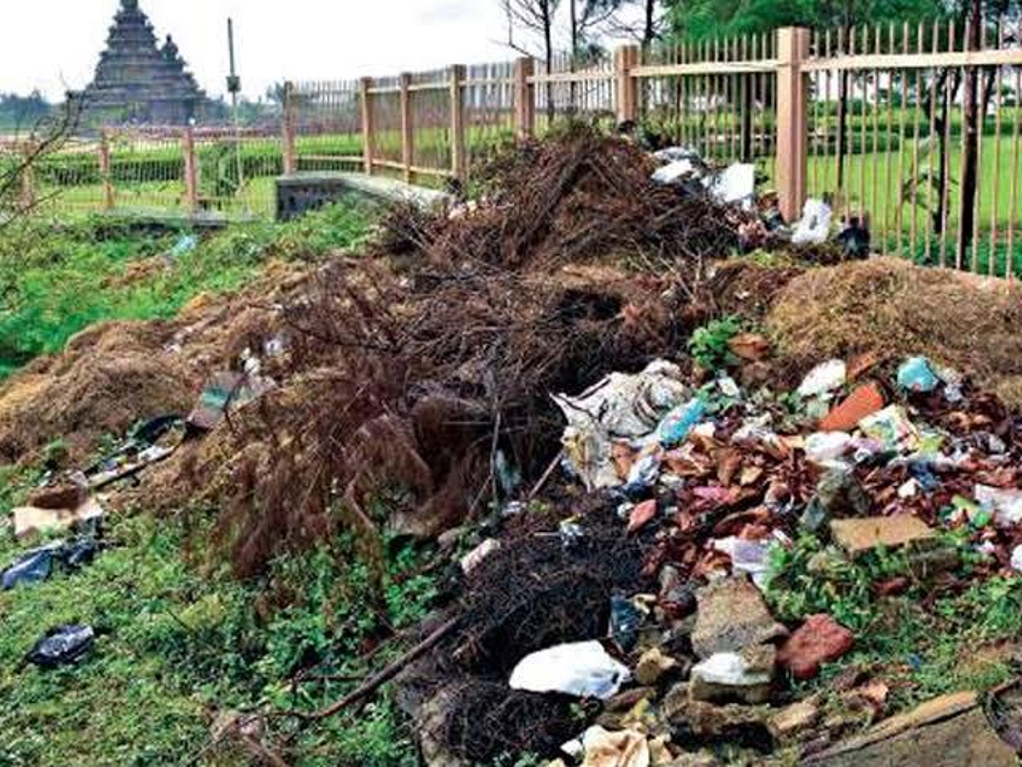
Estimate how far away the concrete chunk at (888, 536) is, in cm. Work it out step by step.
Edge pixels: (832, 538), (933, 528)
Physical size ≈ 36.0 cm
Size in pixels = √((933 - 832)² + (538 - 528)²) = 101 px
Focal length ≈ 1260 px
Depth = focal length × physical size / size in pixels = 1260 × 36.0 / 101 = 449.1 cm
